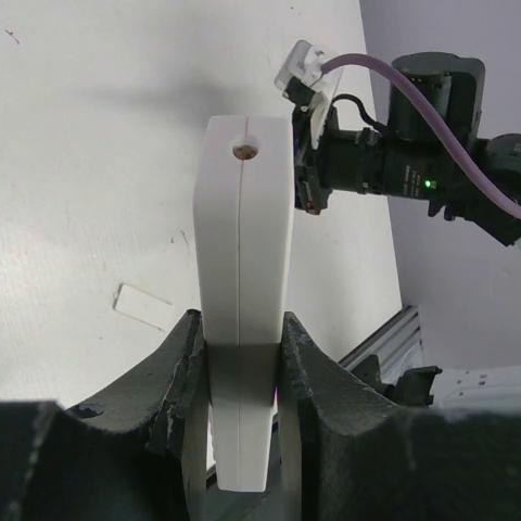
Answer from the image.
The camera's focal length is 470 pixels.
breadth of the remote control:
18 millimetres
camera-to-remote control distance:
89 millimetres
